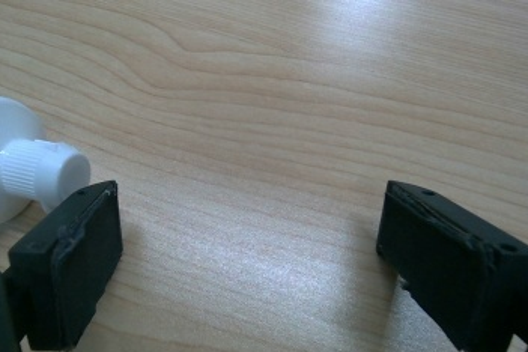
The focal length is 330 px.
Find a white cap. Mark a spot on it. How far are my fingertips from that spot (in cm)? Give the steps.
Where the fingertips would meet: at (246, 199), depth: about 11.2 cm
White cap: at (42, 169), depth: about 8.3 cm
Ahead = object depth - fingertip depth = 8.3 - 11.2 = -2.9 cm
Right of the fingertips: about -5.4 cm
Down from the fingertips: about -0.9 cm
Straight-line distance = sqrt(ahead^2 + right^2 + down^2) = sqrt((-2.9)^2 + (-5.4)^2 + (-0.9)^2) = 6.2 cm
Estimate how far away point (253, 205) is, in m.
0.11
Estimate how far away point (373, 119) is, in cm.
12.7
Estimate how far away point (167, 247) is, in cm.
10.4
